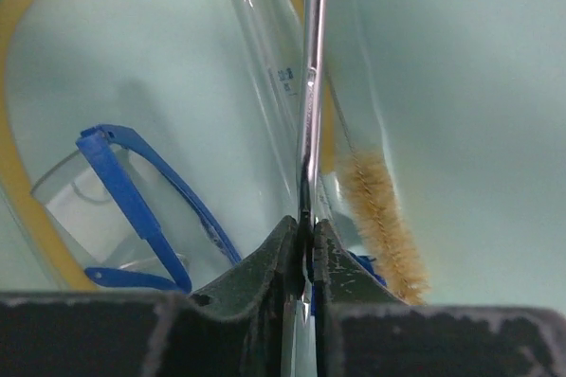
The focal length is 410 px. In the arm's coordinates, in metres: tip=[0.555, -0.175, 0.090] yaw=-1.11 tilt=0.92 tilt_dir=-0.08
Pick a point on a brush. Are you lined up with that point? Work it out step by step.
Brush: pixel (363, 176)
Going straight down, the gripper lands at: (233, 196)
Error right in the image ≈ 0.051 m
Error up in the image ≈ 0.011 m
Image right, in the arm's axes = (cos(yaw), sin(yaw)) = (cos(-1.11), sin(-1.11)) = (0.445, -0.896)
Image up, in the arm's axes = (-sin(yaw), cos(yaw)) = (0.896, 0.445)
Move = error right · image right + error up · image up = 0.051 · (0.445, -0.896) + 0.011 · (0.896, 0.445) = (0.033, -0.041) m
Goal = tip + move = (0.555, -0.175) + (0.033, -0.041) = (0.588, -0.216) m
Distance to move = √(0.033² + (-0.041)²) = 0.053 m
Lined up (within 0.02 m)? 0.053 ≥ 0.02, so no
